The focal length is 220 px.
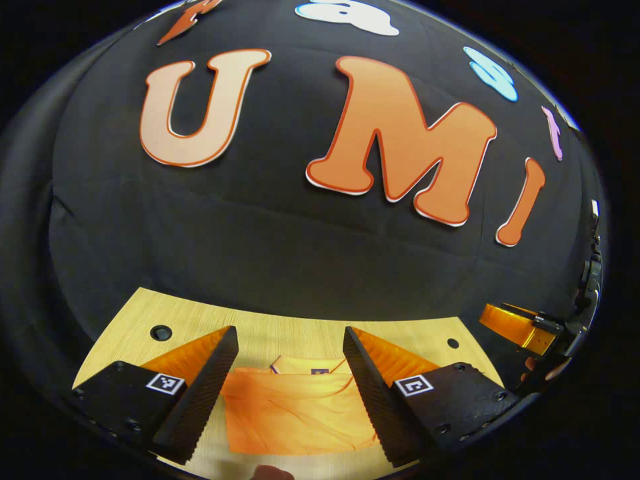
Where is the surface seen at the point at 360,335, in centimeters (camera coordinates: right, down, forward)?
(2.9, 7.3, 12.9)

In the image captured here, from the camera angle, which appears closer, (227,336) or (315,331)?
(227,336)

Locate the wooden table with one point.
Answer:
(291, 333)

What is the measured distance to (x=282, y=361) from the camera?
43.1cm

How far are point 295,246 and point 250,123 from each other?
269mm

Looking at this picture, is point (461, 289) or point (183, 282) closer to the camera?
point (183, 282)

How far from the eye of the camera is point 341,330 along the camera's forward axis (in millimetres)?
585

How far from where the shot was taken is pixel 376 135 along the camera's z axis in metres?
0.311

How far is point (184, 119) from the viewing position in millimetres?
265

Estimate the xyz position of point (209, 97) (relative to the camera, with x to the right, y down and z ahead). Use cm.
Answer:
(-17.6, -28.2, 24.7)

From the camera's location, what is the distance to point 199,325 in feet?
1.512

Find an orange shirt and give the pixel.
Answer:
[295,410]

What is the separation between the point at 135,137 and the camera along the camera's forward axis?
0.253 m

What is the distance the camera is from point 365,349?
4.33 inches

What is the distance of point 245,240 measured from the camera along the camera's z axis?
0.393 metres

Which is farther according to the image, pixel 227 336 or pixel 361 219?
pixel 361 219

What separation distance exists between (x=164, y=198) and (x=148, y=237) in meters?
0.121

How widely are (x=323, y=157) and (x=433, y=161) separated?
0.707 feet

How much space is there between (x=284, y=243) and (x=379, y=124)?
1.000 feet
